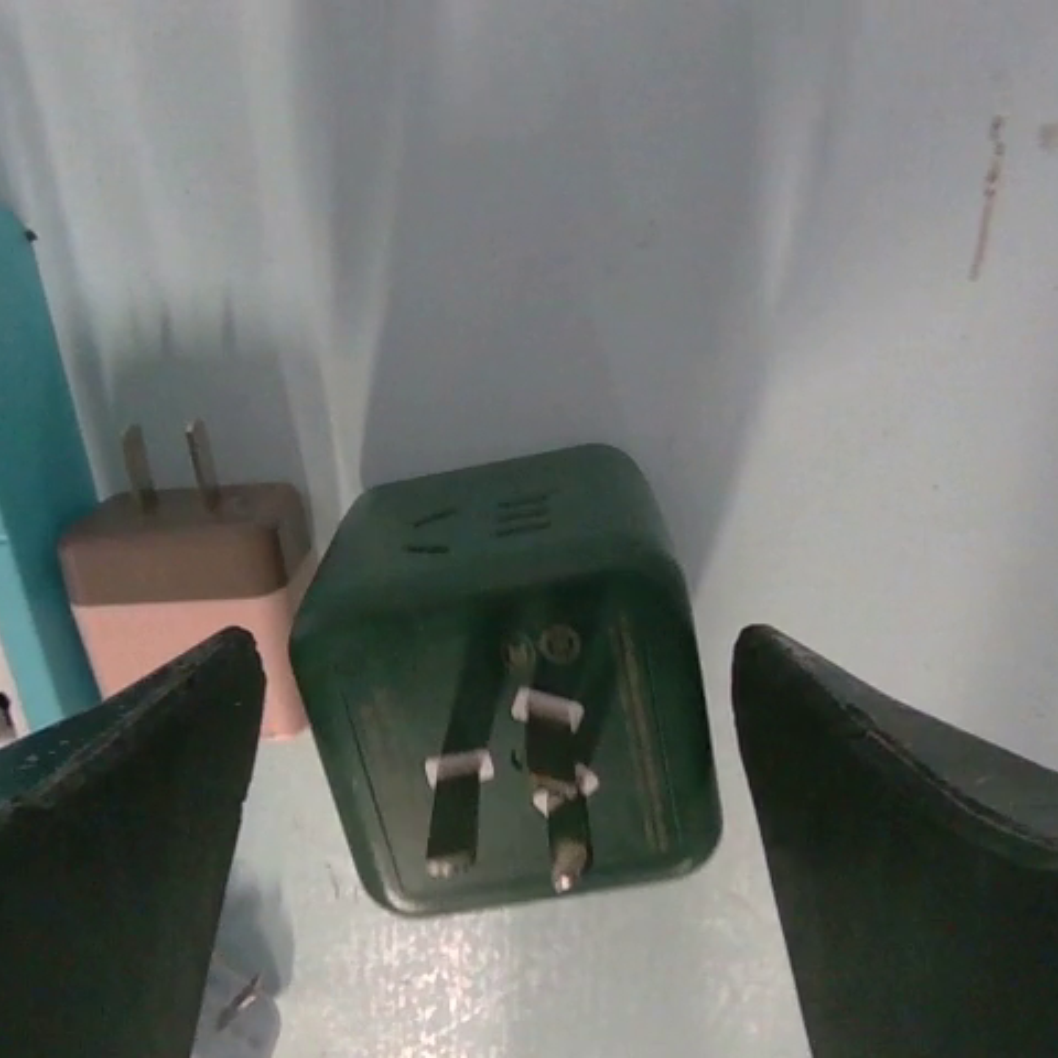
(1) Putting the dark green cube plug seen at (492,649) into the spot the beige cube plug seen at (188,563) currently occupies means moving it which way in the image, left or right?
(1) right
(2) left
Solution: (2)
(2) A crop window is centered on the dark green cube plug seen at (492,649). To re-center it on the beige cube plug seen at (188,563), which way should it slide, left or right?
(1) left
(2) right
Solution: (1)
